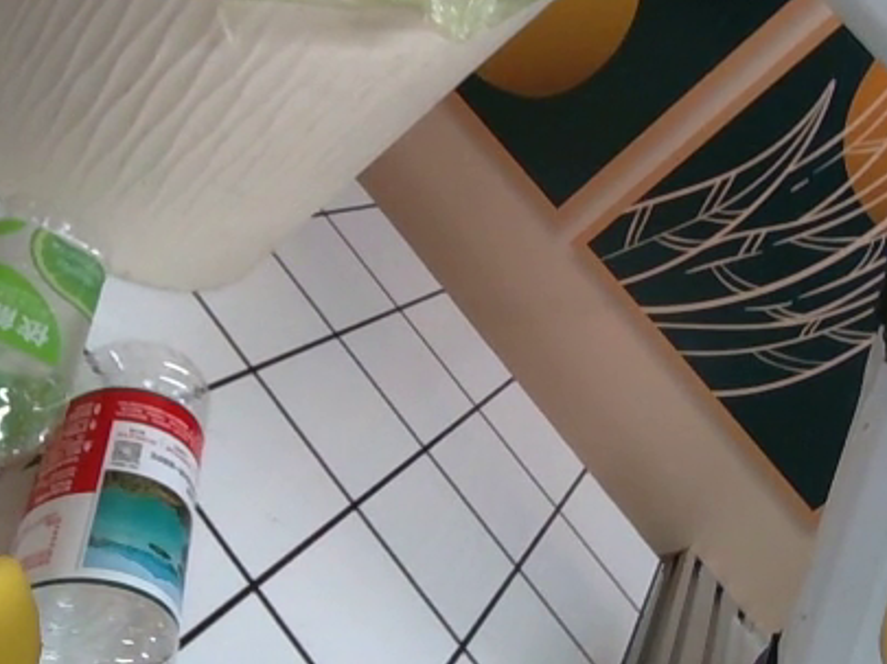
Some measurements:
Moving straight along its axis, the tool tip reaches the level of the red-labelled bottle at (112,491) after 7.1 inches.
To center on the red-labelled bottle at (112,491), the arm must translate left.
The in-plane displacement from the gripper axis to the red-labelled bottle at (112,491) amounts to 4.9 inches to the left and 5.3 inches down.
